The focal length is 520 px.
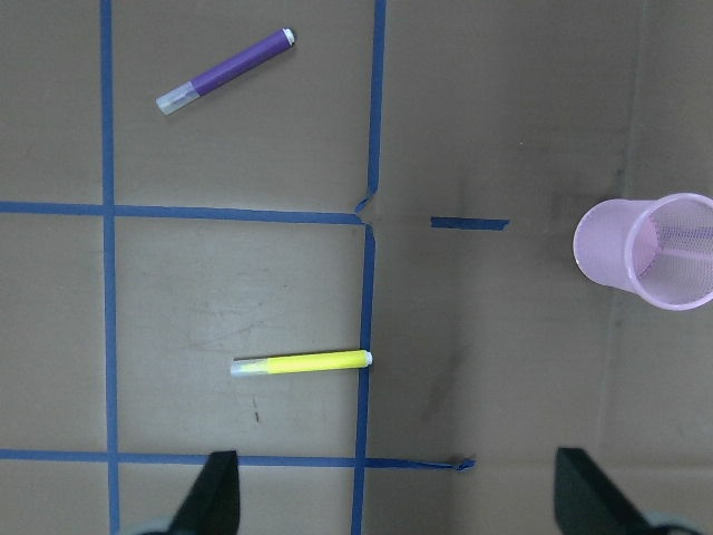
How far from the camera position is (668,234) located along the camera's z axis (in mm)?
470

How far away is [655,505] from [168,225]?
559mm

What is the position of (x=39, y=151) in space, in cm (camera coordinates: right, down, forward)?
(-29.0, -10.5, 46.3)

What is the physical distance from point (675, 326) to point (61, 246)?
58.9 cm

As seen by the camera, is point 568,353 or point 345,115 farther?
point 568,353

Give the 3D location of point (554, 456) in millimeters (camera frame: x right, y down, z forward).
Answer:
(193, 190, 516)

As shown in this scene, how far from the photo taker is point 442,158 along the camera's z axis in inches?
18.75

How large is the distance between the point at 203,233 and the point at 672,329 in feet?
1.511

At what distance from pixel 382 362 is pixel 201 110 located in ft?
0.943

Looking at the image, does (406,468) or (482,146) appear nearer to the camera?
(482,146)

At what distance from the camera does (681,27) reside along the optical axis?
0.469 metres

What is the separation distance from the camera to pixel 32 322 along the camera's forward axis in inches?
18.95

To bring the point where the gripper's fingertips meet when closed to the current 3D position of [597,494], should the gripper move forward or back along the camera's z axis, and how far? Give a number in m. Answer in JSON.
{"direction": "back", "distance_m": 0.041}

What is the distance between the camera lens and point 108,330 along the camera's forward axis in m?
0.485

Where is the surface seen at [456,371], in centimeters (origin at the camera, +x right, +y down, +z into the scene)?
(9.2, 10.2, 50.1)

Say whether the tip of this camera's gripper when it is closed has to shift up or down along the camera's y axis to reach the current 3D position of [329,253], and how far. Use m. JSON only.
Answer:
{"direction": "up", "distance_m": 0.071}

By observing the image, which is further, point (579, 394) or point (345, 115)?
point (579, 394)

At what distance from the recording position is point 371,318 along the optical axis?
492 millimetres

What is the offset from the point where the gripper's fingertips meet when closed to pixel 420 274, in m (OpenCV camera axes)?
(0.044, -0.051, 0.328)

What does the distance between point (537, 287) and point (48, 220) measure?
1.508 feet

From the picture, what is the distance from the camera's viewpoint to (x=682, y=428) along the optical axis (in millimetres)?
517

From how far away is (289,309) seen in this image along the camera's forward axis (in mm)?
488

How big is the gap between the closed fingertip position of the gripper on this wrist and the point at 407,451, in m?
0.372

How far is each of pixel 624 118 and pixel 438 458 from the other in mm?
370

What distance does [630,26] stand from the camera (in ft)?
1.532
